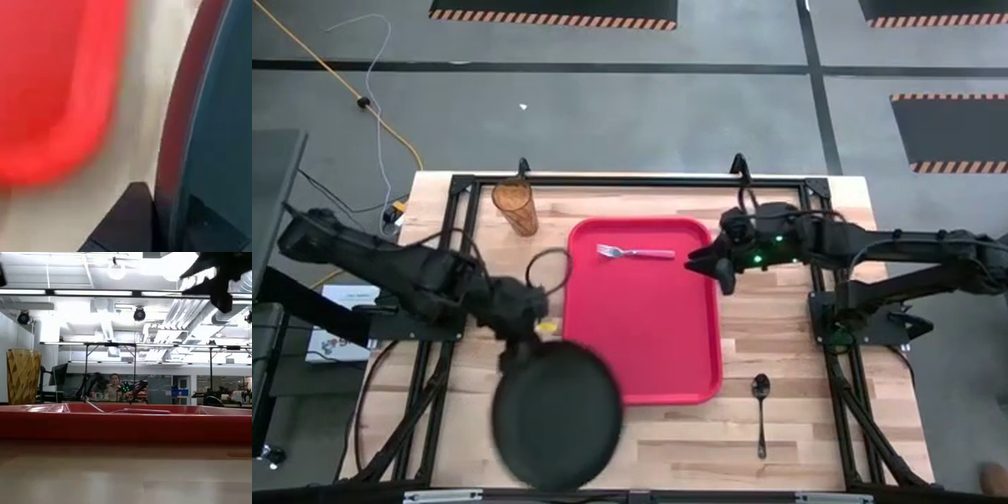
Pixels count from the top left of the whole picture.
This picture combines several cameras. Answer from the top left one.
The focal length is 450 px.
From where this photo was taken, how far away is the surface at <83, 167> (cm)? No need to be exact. approximately 32 centimeters
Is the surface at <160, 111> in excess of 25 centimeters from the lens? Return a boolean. true
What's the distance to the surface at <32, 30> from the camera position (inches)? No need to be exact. approximately 12 inches
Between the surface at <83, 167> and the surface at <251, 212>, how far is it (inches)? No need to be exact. approximately 8 inches
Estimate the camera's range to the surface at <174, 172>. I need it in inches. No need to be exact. approximately 3 inches
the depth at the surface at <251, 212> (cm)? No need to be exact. approximately 11 centimeters
